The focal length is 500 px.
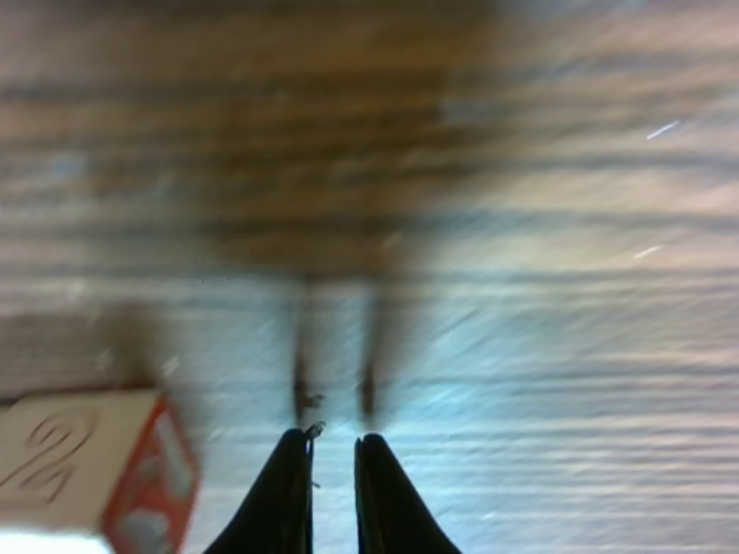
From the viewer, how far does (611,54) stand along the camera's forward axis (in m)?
0.066

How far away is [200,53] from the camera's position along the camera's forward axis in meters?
0.065

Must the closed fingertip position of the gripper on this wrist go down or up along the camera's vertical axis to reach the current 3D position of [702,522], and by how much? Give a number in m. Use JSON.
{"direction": "down", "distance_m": 0.023}

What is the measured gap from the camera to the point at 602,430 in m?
0.103

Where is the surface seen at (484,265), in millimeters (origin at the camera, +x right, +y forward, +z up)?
(19, 83, 2)

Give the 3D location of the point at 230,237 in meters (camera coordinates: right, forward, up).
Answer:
(-0.022, 0.079, 0.006)

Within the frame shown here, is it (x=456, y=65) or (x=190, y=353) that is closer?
(x=456, y=65)

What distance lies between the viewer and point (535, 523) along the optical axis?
0.120m

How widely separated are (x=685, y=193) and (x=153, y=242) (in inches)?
3.26

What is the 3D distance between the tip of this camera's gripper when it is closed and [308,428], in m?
0.011

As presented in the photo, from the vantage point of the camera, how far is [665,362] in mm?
94

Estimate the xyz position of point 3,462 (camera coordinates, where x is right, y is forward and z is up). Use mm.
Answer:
(-66, 86, -34)

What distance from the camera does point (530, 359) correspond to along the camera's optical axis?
0.093 metres

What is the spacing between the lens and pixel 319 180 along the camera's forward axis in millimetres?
75

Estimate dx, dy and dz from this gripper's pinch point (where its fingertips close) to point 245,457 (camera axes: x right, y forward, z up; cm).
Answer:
(-2.2, 1.2, -0.4)

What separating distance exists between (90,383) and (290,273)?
0.159ft

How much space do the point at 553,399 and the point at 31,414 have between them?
101 mm

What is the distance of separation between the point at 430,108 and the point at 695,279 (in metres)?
0.053

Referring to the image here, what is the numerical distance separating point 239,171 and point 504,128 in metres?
0.039

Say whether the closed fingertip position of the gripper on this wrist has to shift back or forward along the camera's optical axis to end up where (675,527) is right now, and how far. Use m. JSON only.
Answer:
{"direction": "forward", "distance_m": 0.026}

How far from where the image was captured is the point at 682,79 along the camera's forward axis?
0.068m

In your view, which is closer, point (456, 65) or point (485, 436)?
point (456, 65)

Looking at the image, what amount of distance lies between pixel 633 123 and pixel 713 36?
0.013m

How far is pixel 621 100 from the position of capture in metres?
0.069

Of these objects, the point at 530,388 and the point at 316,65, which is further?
the point at 530,388
